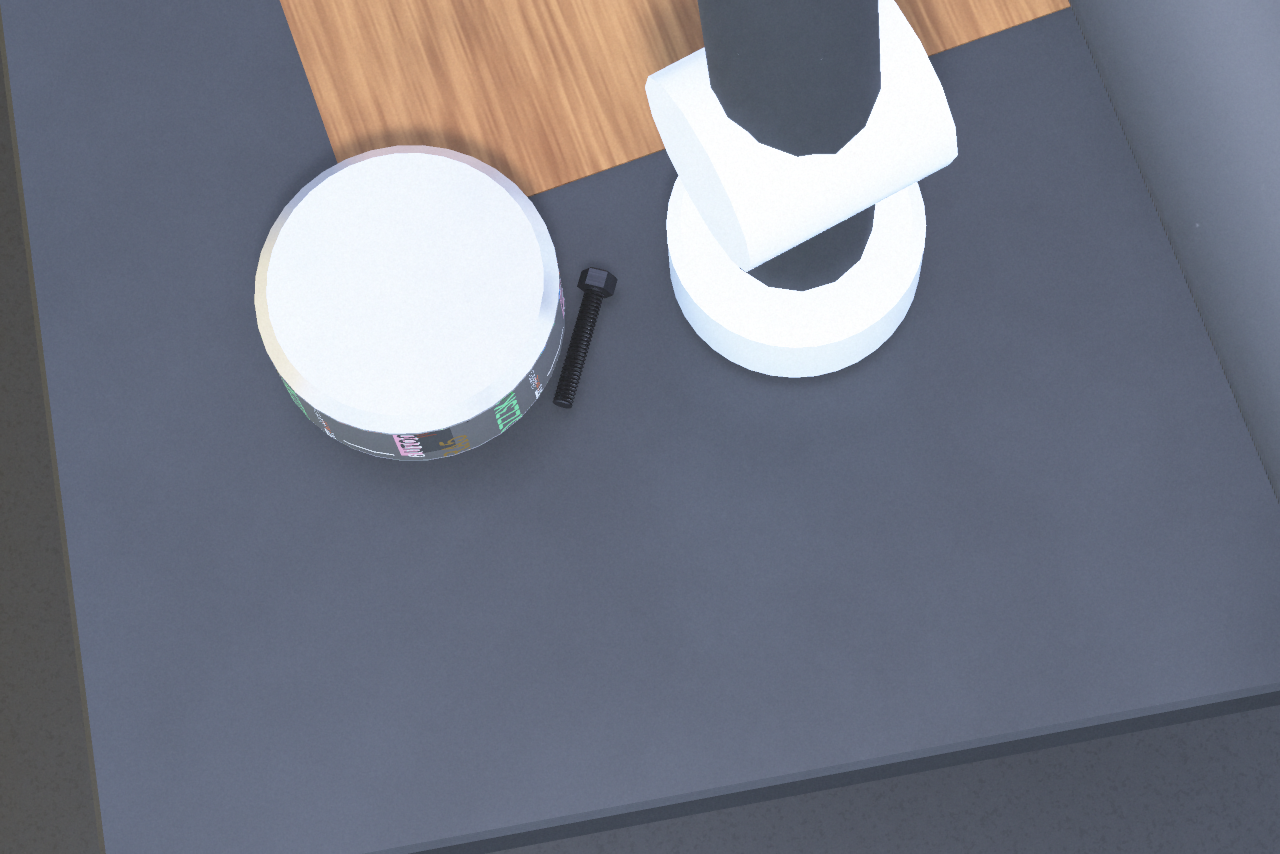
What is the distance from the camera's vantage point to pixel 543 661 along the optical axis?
2.521 ft

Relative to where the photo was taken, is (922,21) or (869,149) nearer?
(869,149)

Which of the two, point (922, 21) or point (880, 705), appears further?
point (922, 21)

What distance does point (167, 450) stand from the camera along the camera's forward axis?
790 mm

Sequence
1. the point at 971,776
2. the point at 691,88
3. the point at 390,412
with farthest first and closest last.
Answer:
1. the point at 971,776
2. the point at 390,412
3. the point at 691,88

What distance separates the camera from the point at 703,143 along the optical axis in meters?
0.670

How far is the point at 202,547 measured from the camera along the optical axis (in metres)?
0.782

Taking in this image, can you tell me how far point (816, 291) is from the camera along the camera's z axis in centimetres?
76.0

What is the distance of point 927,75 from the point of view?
67.6cm

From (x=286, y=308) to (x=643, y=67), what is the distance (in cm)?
13.5

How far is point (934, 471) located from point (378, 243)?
0.168 meters

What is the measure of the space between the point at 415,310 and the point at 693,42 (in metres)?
0.127

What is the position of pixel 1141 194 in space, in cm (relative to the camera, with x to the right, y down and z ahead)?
(14.5, -6.7, 80.1)

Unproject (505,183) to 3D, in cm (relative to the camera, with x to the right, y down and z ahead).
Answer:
(-3.8, -6.8, 77.3)

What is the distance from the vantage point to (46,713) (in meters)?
1.464

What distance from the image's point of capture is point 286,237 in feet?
2.524

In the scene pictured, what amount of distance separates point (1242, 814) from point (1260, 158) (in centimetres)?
109.3
